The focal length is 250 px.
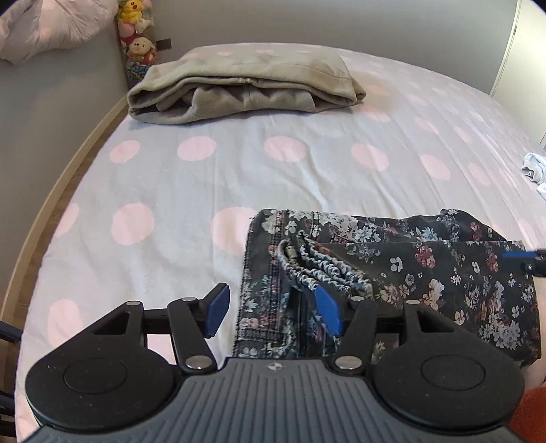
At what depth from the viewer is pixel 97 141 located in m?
1.267

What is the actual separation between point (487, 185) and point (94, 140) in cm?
187.4

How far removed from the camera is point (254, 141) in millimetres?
423

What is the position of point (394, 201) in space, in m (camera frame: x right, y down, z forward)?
(0.187, -0.039, 0.360)

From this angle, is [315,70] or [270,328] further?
[315,70]

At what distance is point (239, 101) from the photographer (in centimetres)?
44.9

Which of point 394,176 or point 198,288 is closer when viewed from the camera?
point 198,288

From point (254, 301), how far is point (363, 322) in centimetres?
16.7

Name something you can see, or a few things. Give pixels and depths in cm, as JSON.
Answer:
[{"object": "polka-dot bedsheet", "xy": [239, 170], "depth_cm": 38.0}, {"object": "folded beige hoodie", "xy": [244, 89], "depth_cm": 44.6}]

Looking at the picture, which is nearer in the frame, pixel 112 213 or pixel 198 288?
pixel 198 288

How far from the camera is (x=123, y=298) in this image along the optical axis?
0.829 ft

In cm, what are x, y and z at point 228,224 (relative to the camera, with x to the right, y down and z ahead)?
(-5.6, -0.2, 32.0)

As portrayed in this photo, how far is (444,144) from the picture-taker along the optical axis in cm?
48.1

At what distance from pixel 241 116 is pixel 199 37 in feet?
5.223

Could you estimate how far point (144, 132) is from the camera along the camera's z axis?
0.449 m

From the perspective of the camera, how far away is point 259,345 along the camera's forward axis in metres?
0.211

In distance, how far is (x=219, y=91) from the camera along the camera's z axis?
43.3cm

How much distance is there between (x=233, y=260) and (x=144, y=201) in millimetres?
170
